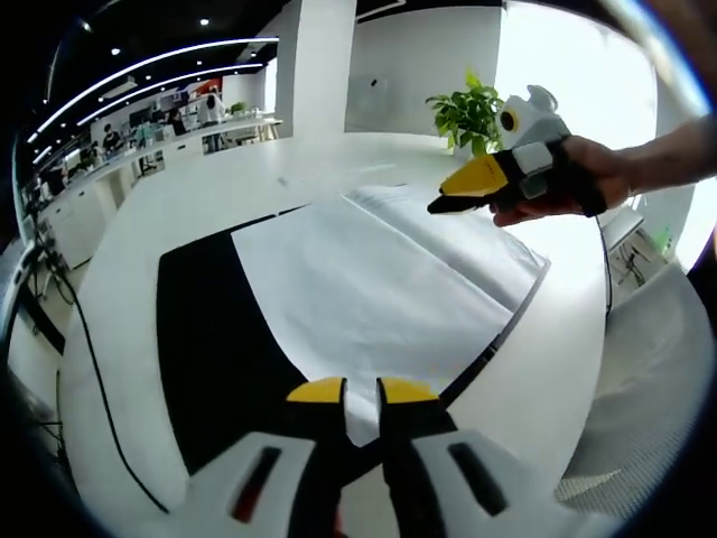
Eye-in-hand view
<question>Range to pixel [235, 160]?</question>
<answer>About 0.593 m.</answer>
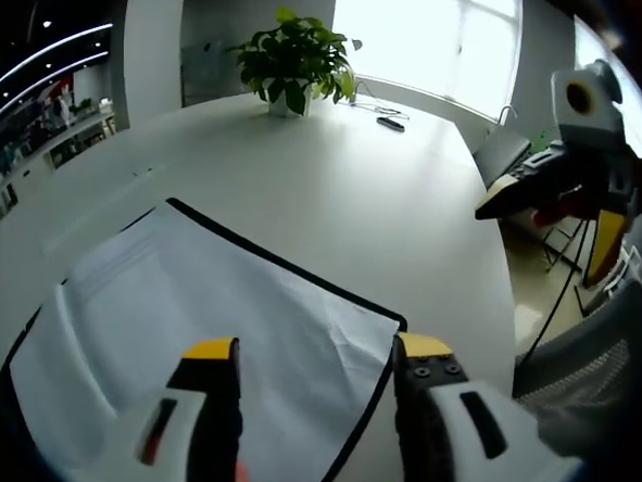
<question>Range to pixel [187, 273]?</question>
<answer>About 0.176 m.</answer>
